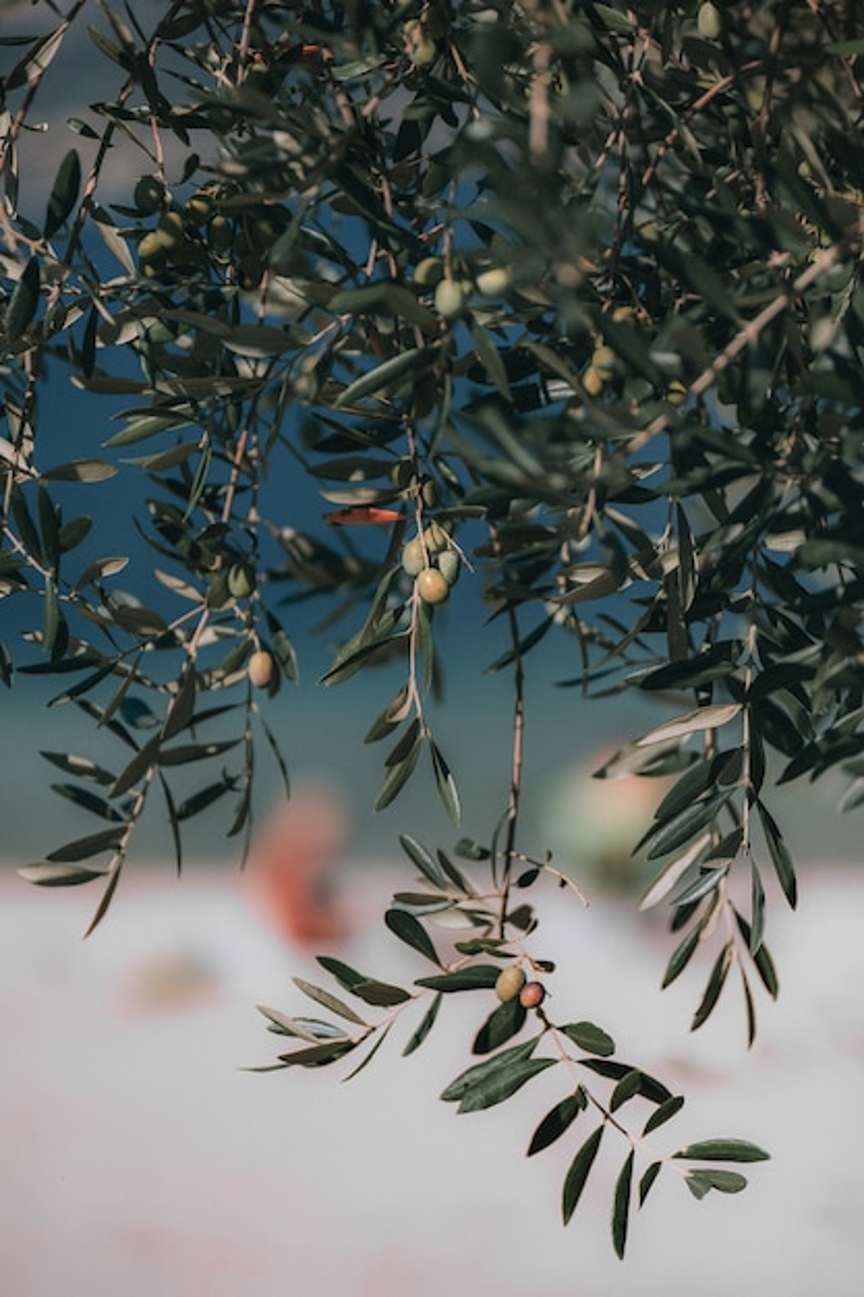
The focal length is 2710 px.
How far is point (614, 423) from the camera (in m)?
1.080
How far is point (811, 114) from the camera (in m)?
1.152
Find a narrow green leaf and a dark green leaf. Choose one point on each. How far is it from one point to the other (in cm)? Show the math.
Narrow green leaf: at (690, 724), depth ≈ 130.7 cm
Dark green leaf: at (487, 1070), depth ≈ 131.5 cm
Offset across the image ≈ 19.5 cm
Depth offset = 131.5 - 130.7 = 0.8 cm
Distance = √(offset across the image² + depth offset²) = √(19.5² + 0.8²) = 19.5 cm
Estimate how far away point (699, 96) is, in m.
1.352
